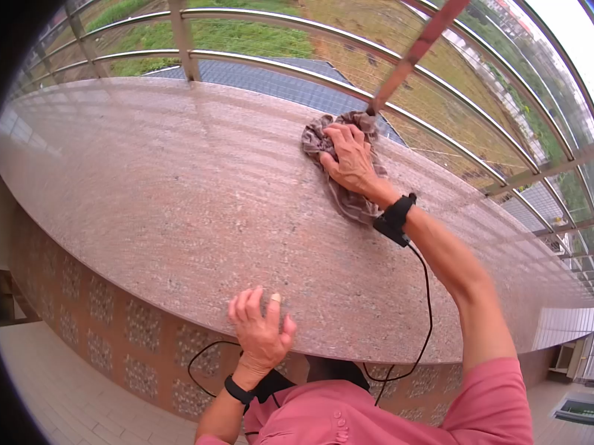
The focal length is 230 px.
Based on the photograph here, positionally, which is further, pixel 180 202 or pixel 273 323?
pixel 180 202

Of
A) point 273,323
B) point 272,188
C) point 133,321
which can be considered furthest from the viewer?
point 133,321

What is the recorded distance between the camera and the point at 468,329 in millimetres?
186

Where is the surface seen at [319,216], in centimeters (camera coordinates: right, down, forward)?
(3.8, -1.0, 39.7)

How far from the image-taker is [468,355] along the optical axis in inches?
6.36

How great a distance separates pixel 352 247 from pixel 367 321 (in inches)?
5.52

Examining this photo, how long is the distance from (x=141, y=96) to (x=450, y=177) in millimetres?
794

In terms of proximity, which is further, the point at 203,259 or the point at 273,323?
the point at 203,259

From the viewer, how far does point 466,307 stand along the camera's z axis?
0.680ft

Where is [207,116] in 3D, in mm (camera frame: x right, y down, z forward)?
(-190, -218, 410)

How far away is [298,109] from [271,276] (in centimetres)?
33.7

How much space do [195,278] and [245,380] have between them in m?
0.19

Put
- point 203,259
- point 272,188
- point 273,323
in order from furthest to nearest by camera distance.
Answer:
point 272,188 > point 203,259 > point 273,323

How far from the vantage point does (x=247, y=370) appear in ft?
1.04

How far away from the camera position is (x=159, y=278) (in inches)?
13.34

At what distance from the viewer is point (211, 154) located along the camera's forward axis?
39.5cm

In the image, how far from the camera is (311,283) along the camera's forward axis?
37.3cm

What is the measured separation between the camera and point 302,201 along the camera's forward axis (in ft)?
1.31

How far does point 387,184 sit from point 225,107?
0.36m

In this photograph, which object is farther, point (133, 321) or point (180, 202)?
point (133, 321)

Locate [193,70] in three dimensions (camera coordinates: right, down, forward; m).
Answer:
(-0.247, -0.344, 0.398)

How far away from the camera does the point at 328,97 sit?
438mm

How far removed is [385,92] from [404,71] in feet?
0.22
